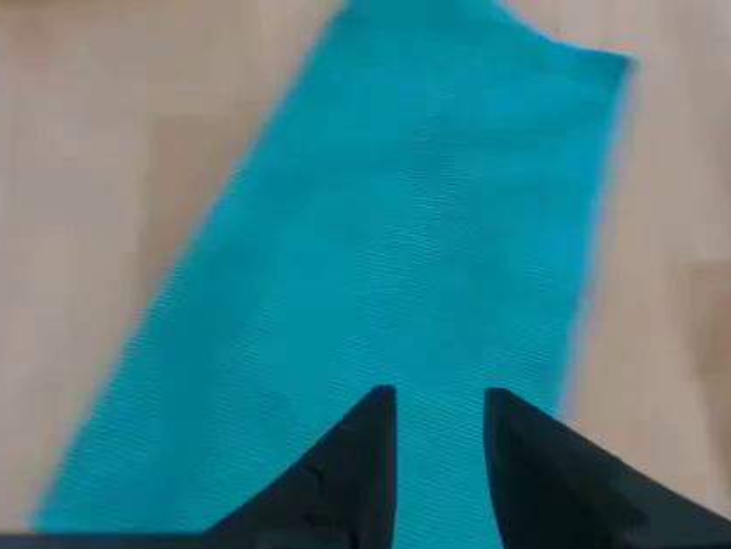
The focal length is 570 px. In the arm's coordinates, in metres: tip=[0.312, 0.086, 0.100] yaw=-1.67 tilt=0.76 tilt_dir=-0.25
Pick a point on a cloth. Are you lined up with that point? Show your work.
Cloth: at (382, 268)
Spot straight below the gripper: (383, 481)
Offset right in the image ≈ -0.002 m
Offset up in the image ≈ 0.088 m
Image right, in the arm's axes = (cos(yaw), sin(yaw)) = (cos(-1.67), sin(-1.67)) = (-0.099, -0.995)
Image up, in the arm's axes = (-sin(yaw), cos(yaw)) = (0.995, -0.099)
Move = offset right × image right + offset up × image up = -0.002 × (-0.099, -0.995) + 0.088 × (0.995, -0.099) = (0.088, -0.007) m
Goal = tip + move = (0.312, 0.086) + (0.088, -0.007) = (0.400, 0.079) m
Distance to move = √(0.088² + (-0.007)²) = 0.088 m
Lined up (within 0.02 m)? 0.088 ≥ 0.02, so no
